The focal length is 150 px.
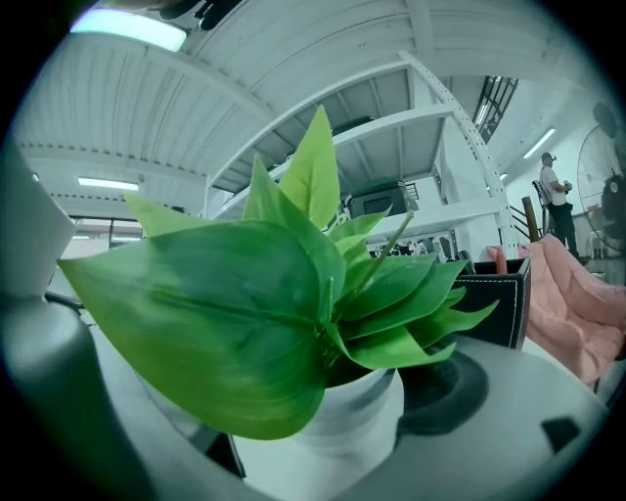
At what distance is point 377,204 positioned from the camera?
0.620 meters

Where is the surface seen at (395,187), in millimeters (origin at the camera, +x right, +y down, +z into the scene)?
(352, -283, 580)

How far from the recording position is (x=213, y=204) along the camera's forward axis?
4.412 m

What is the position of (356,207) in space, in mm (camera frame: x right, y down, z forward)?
(190, -203, 667)

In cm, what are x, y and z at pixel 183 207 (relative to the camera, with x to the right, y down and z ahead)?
(-379.1, -124.3, 331.5)

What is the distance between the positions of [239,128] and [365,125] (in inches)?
87.65

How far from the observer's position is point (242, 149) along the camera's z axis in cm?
100.4

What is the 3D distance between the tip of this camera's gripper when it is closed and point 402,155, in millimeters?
987

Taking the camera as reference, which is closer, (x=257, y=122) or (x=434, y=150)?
(x=434, y=150)

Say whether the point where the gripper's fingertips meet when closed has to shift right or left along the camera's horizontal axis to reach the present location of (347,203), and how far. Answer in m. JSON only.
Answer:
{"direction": "right", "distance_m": 0.163}

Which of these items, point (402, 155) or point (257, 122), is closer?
point (402, 155)

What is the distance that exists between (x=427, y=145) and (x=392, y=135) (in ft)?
0.829

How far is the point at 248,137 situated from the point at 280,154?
1.440 metres

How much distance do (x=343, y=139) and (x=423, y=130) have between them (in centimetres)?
39.9

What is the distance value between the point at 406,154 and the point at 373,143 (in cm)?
25.3

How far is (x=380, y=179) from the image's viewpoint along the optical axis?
625 mm

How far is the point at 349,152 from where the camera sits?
67.7cm

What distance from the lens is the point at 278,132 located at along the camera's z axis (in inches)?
35.74

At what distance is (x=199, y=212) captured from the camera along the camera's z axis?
3.795 m

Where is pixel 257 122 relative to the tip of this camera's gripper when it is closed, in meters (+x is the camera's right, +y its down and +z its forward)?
(-0.841, -1.926, 1.568)

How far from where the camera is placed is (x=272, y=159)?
3.903 feet

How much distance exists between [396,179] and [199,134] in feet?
9.056

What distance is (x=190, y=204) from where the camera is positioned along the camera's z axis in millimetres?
3240
